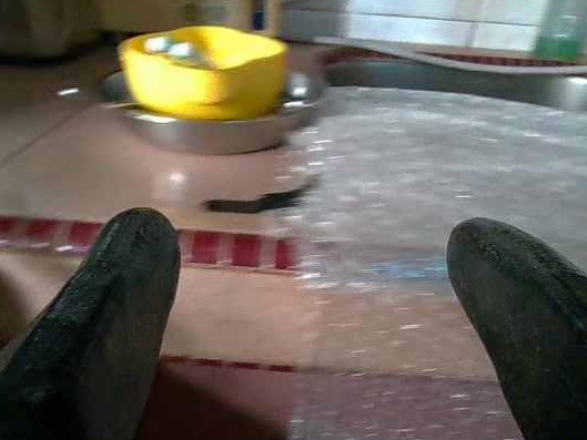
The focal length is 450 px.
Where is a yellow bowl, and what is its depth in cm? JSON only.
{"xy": [243, 85], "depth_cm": 26.7}
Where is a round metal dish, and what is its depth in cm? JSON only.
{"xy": [199, 136], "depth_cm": 27.0}
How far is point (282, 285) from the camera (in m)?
0.204
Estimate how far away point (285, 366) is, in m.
0.240
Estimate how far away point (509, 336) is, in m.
0.080
